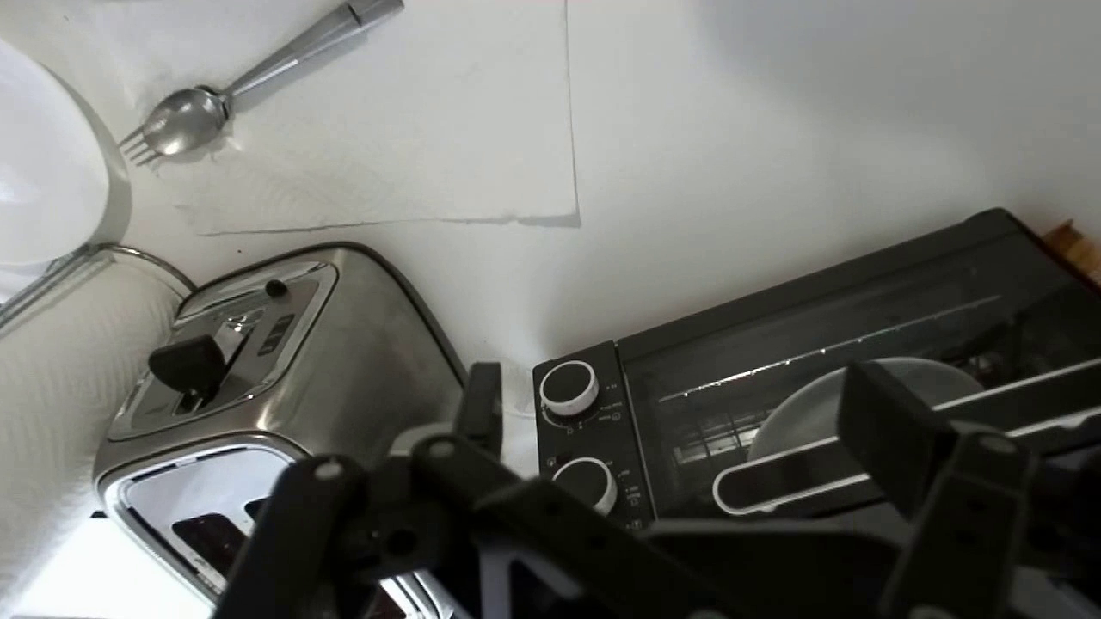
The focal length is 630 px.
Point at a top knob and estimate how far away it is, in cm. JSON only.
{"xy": [569, 387], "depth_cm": 44.9}
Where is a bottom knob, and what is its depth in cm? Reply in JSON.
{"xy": [587, 481], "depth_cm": 38.6}
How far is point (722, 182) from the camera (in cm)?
45.0
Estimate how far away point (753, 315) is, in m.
0.457
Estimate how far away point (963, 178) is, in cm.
44.7
